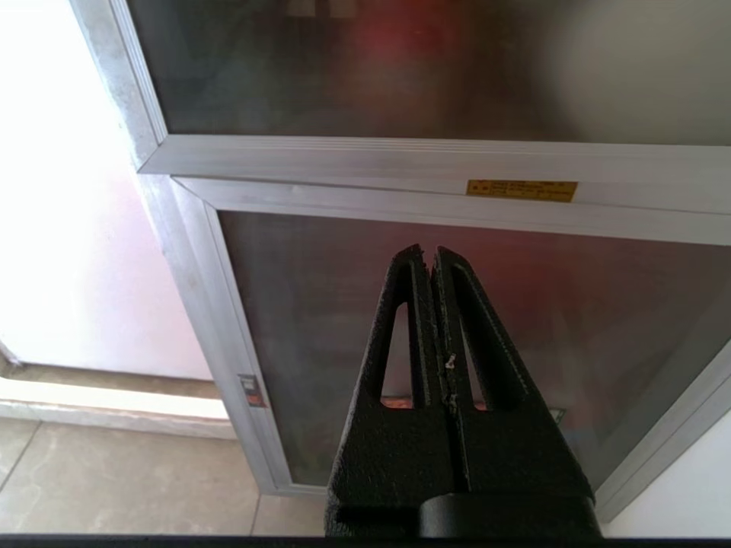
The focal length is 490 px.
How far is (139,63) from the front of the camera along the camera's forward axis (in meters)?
0.38

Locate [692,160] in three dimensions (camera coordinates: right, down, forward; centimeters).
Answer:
(25.3, -8.7, 37.0)

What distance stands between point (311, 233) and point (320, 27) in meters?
0.19

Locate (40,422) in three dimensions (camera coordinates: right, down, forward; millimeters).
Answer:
(-806, 371, 1263)

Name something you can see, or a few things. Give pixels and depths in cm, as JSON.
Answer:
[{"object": "tiled floor", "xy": [72, 480], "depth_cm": 116.8}, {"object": "crossbar", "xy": [506, 164], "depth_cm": 39.0}, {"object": "small brass plate", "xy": [521, 189], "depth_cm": 40.5}]

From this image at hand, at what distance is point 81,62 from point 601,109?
59.1 cm

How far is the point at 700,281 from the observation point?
0.46 meters

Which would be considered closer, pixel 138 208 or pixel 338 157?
pixel 338 157

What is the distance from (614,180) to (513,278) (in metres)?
0.14

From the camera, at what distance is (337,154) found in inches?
15.99

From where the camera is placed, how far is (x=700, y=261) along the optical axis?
0.44 meters

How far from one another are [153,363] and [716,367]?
102.4 centimetres

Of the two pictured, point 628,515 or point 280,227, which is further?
point 628,515

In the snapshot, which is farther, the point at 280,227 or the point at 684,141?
the point at 280,227

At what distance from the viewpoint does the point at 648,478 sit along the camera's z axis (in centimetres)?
75.2

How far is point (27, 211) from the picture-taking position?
0.80m

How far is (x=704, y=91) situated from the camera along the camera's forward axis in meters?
0.34

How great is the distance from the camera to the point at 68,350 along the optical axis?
3.592ft
